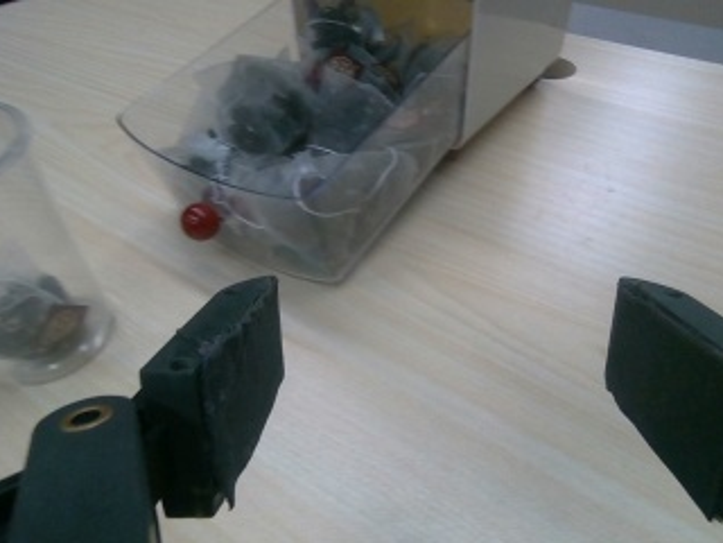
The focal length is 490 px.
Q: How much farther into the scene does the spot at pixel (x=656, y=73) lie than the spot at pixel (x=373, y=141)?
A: 17.5 centimetres
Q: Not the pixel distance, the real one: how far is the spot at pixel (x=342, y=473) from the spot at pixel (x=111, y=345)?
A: 11.9 centimetres
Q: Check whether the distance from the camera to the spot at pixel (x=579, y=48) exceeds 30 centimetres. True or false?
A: true
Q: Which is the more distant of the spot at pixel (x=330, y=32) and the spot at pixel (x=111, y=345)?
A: the spot at pixel (x=330, y=32)
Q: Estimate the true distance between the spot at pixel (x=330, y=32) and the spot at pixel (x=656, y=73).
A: 28.1 centimetres
